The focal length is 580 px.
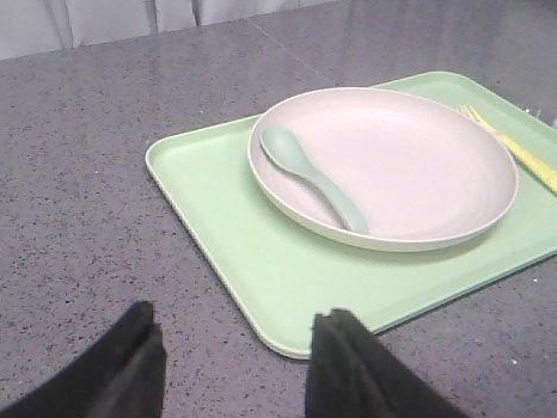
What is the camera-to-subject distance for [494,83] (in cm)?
67.5

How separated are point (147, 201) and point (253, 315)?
0.489 ft

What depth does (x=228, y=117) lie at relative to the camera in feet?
1.94

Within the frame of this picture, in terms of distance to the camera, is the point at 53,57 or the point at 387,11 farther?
the point at 387,11

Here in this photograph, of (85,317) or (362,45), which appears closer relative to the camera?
(85,317)

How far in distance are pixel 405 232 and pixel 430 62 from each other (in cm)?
32.4

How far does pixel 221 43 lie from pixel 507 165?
1.247 ft

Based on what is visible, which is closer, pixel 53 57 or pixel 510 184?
pixel 510 184

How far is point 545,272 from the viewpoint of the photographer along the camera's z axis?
44.4cm

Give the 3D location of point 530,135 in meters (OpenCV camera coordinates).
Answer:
(0.245, -0.072, 0.591)

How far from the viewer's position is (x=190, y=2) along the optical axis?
0.74m

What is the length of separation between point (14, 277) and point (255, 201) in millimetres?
191

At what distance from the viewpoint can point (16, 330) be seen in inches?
14.57

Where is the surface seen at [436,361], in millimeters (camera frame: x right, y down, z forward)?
(99, 96, 376)

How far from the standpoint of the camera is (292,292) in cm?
40.9

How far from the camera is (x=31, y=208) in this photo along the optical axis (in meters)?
0.46

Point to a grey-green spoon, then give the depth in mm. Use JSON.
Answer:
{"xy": [317, 174], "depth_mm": 500}

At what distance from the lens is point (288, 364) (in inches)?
14.36
